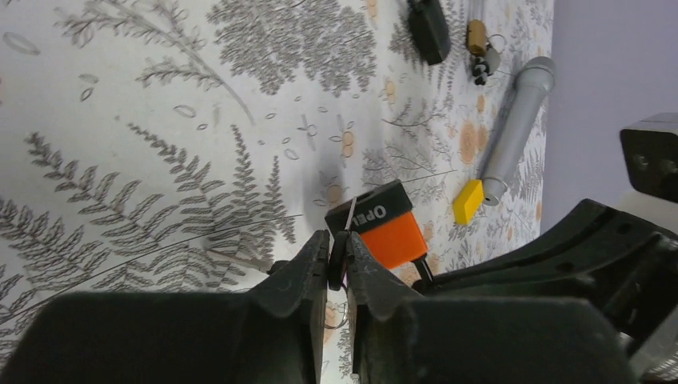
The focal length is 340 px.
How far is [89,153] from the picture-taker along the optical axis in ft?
0.389

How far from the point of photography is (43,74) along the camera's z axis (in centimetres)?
10.8

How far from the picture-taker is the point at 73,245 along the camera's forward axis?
11.7 cm

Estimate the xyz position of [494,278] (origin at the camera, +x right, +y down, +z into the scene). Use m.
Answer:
(0.083, 0.045, 0.185)

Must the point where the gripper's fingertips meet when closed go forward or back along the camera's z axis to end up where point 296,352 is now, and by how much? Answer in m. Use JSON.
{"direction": "back", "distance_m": 0.090}

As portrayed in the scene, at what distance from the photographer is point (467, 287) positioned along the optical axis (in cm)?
18.4

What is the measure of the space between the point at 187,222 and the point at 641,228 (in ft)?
0.695

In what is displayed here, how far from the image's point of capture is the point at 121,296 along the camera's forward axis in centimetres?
3.5

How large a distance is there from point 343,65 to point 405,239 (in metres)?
0.113

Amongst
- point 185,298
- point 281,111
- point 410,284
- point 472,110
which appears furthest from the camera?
point 472,110

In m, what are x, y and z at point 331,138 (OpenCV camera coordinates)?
(-0.006, -0.034, 0.208)

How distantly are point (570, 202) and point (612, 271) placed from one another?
573 mm

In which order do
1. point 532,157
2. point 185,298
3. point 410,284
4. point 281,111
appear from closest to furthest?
1. point 185,298
2. point 281,111
3. point 410,284
4. point 532,157

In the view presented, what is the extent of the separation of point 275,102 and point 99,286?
4.35 inches

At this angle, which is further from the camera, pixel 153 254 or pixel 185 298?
pixel 153 254

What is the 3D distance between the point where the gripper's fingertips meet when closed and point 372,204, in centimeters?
3.7

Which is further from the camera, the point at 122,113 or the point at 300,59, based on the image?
the point at 300,59

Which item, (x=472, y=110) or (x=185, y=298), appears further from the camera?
(x=472, y=110)

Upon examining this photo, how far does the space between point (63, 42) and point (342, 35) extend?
0.143 m

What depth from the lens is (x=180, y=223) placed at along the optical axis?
0.471 ft

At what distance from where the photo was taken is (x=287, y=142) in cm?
18.3

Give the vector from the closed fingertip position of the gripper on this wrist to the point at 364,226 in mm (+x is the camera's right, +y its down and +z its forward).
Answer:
(14, -3, 30)

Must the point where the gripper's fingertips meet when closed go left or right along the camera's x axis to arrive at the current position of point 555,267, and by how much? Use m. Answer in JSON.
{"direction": "right", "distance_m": 0.113}

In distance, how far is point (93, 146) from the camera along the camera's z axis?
119mm

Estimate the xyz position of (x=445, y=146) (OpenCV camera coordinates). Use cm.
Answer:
(9.9, -4.7, 32.5)

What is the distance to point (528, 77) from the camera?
0.442m

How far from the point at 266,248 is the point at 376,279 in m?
0.099
